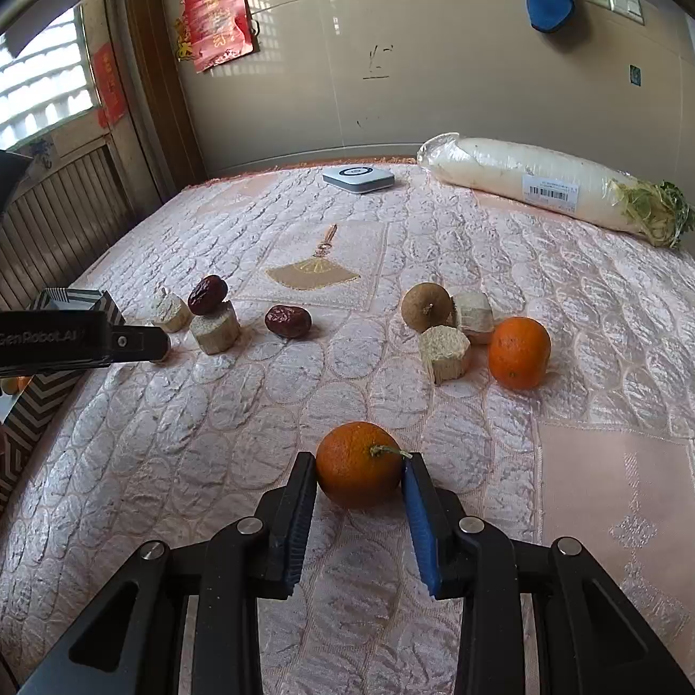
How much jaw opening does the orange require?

Approx. 3.0 centimetres.

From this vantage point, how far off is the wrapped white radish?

Approx. 24.9 centimetres.

